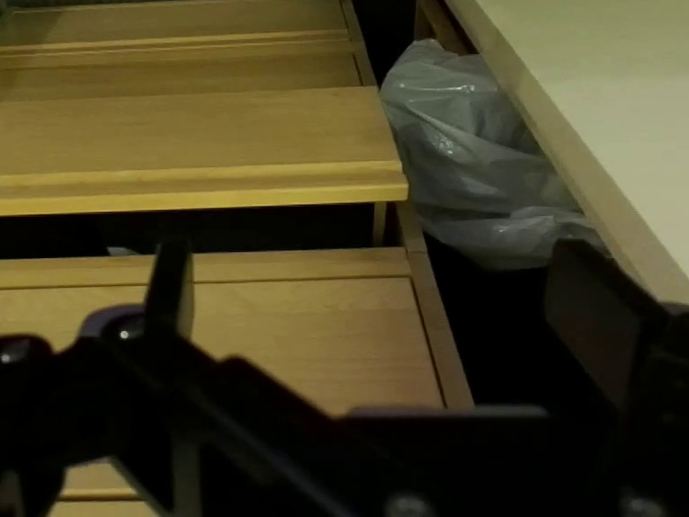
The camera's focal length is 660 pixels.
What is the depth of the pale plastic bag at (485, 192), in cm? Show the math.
Actual span ~ 29.3 cm
Endpoints: (398, 60), (534, 266)
Apparent span = sqrt((534 - 398)**2 + (266 - 60)**2) = 247 px
Depth = focal length * actual span / apparent span = 660 * 29.3 / 247 = 78.3 cm
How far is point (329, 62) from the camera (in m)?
0.97
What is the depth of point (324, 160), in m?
0.63
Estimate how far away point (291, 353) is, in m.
0.53
